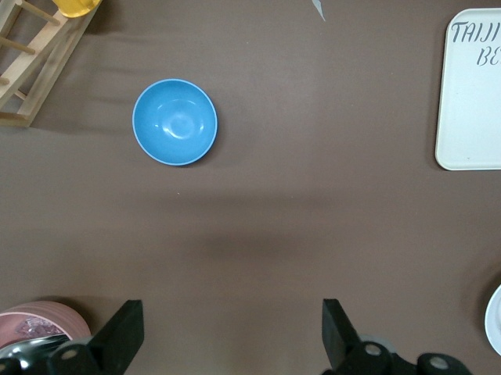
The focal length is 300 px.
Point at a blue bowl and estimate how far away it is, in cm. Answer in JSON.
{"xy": [174, 117], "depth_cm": 51.8}
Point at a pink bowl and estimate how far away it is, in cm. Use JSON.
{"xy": [56, 312], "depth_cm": 54.1}
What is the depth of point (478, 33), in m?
0.51
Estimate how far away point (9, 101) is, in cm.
52.2
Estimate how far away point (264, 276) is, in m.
0.58
